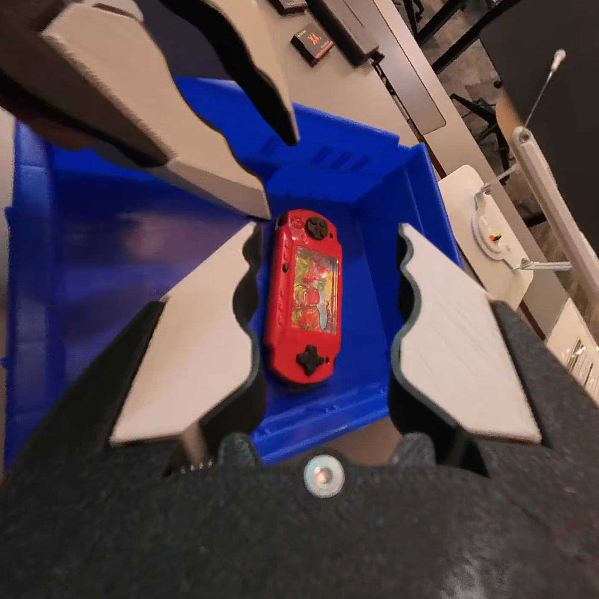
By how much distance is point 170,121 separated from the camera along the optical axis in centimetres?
10.7

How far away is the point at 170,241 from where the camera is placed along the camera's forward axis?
10.56 inches

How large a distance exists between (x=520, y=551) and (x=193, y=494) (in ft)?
0.148

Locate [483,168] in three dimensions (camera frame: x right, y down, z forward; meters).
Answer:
(0.332, -0.240, 0.565)

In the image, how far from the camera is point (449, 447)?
67mm

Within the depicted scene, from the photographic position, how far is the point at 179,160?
0.112m

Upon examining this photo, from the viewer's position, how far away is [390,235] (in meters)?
0.336

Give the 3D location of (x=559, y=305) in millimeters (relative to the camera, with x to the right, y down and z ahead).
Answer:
(474, 6, 583)

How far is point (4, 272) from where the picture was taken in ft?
0.724

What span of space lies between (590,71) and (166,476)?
0.484m

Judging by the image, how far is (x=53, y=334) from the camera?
19.5cm

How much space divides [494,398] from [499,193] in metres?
0.637

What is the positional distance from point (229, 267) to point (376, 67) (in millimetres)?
531

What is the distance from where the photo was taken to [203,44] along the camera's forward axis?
13.5 cm

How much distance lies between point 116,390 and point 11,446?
0.133 meters

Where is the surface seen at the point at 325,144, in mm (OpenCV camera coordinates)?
(22, -130, 270)

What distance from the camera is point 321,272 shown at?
307mm

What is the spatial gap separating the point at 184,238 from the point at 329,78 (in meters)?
0.303
